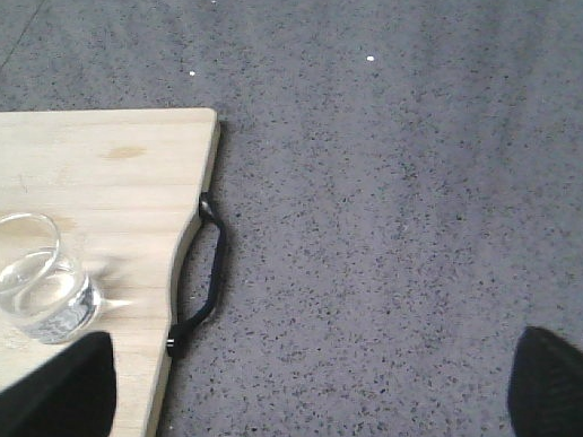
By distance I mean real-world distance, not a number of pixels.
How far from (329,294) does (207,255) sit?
0.085 m

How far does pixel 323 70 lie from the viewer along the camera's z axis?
46.7 cm

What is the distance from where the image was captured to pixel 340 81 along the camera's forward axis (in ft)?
1.493

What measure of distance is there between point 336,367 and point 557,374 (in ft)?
0.708

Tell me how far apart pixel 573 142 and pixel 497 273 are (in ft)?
0.427

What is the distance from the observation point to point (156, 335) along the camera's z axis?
0.310 m

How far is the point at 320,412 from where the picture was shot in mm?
291

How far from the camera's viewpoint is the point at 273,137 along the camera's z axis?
422mm

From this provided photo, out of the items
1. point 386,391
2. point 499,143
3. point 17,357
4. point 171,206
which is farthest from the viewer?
point 499,143

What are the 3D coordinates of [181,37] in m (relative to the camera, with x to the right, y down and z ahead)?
(-0.100, -0.165, 0.514)

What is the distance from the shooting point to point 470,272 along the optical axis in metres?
0.332

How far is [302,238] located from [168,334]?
0.103 m

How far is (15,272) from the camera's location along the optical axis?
323 mm

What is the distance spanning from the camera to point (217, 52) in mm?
496

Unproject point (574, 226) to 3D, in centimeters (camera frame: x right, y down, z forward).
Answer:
(17.9, 0.5, 34.3)

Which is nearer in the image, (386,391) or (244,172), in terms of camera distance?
(386,391)

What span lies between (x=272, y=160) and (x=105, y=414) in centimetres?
30.7

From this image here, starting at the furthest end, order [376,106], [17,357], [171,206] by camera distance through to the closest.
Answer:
1. [376,106]
2. [171,206]
3. [17,357]

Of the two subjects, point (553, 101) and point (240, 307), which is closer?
point (240, 307)

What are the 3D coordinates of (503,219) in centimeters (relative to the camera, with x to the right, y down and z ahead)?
(13.8, 0.1, 35.3)

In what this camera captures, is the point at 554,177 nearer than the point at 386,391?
No

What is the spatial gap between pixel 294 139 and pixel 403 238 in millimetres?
121

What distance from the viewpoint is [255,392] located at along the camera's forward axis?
0.989 ft
